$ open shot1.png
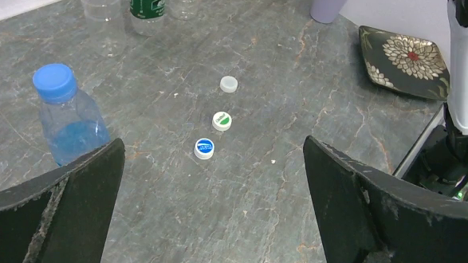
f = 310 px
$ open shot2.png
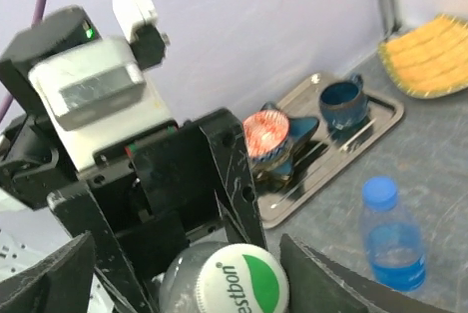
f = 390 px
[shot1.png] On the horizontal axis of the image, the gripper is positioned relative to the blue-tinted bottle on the right.
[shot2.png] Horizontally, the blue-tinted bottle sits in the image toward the right.
